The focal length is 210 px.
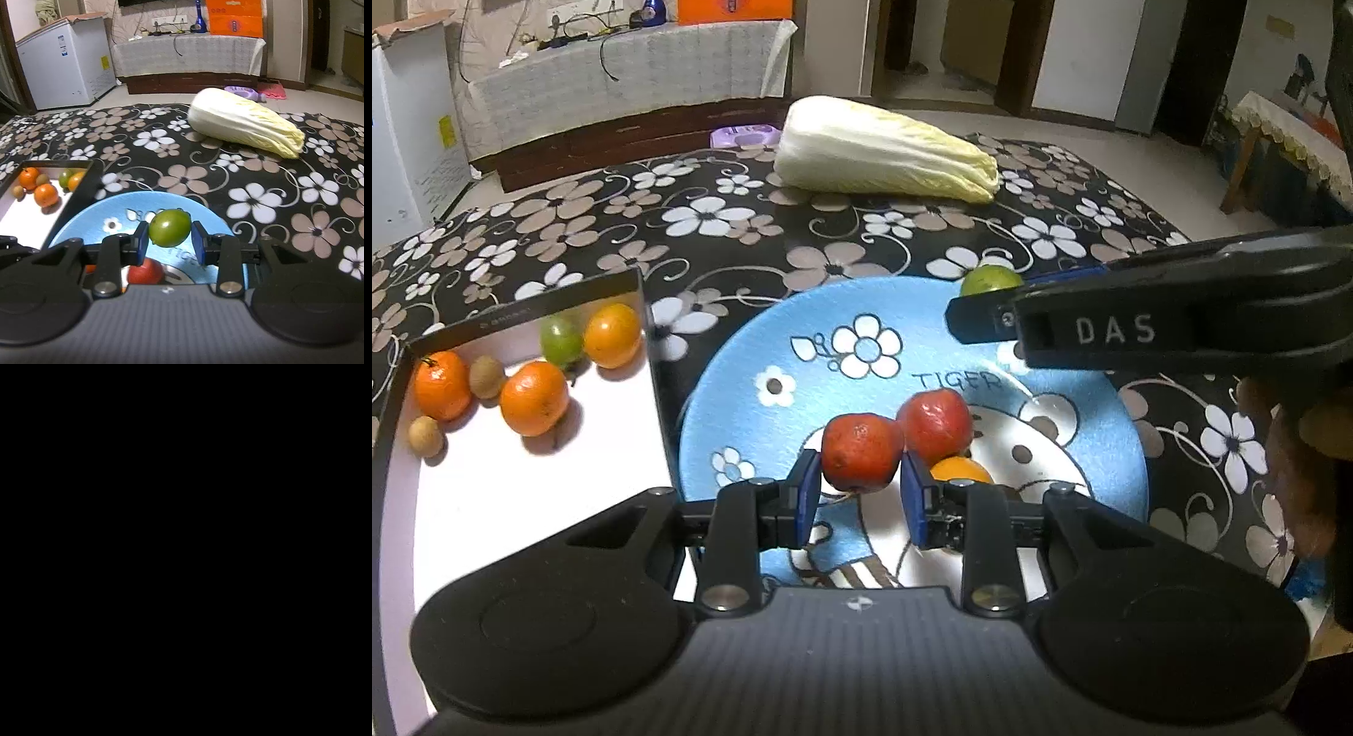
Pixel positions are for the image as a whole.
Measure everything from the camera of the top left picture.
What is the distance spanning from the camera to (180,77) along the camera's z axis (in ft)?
5.35

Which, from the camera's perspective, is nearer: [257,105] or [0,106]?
[257,105]

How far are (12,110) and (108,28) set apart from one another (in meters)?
1.36

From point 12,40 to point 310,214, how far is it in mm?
2626

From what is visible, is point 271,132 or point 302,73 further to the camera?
point 302,73

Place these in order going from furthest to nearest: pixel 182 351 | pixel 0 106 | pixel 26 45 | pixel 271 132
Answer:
pixel 26 45 > pixel 0 106 > pixel 271 132 > pixel 182 351

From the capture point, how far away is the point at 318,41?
6.719ft

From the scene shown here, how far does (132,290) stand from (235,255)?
43 millimetres

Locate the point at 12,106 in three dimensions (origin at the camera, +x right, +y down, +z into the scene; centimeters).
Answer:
(-118.7, -52.5, 108.6)

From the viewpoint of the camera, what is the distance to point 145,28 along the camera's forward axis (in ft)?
5.60

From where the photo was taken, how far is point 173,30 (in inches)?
65.46

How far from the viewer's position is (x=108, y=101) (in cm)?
182.2

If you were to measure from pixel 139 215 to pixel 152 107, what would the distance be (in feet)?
1.14

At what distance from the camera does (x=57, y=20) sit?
1171 mm

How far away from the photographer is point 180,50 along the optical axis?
1452 millimetres

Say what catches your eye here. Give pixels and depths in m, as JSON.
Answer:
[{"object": "white freezer", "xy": [68, 61], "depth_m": 1.461}, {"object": "tray", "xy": [30, 162], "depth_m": 0.321}, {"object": "green fruit", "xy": [170, 231], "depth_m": 0.140}]

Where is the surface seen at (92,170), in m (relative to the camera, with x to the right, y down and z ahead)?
(-0.129, -0.016, 0.291)

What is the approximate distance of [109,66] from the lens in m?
1.91
